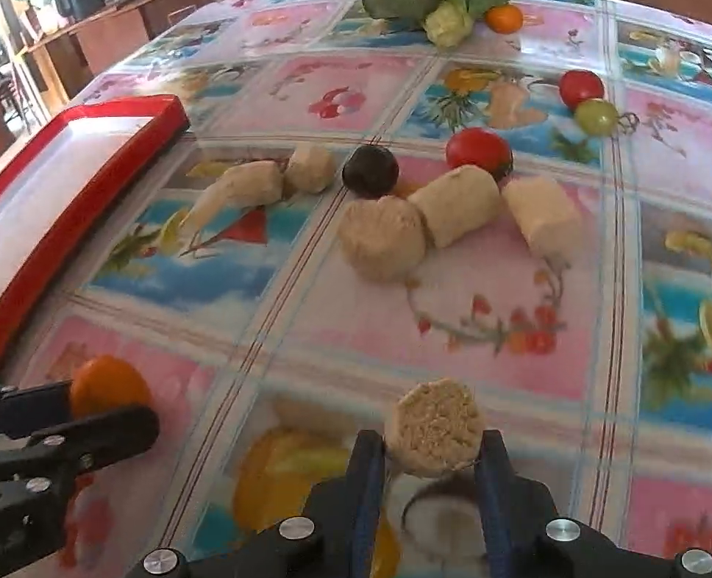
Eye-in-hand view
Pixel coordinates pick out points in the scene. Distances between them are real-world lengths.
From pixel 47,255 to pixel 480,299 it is 25 cm.
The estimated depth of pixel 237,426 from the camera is 17 cm.
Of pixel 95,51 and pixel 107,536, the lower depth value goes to pixel 107,536.
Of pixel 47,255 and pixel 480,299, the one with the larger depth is pixel 47,255.
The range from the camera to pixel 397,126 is 27 cm.
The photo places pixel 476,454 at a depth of 11 cm.
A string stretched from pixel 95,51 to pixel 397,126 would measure 171 cm.
